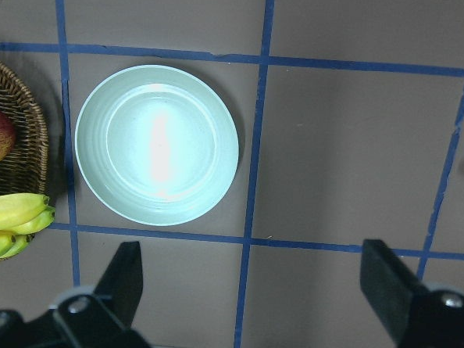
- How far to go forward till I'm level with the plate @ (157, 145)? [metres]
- Approximately 0.296 metres
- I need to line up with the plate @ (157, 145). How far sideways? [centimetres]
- Left by 10.1 centimetres
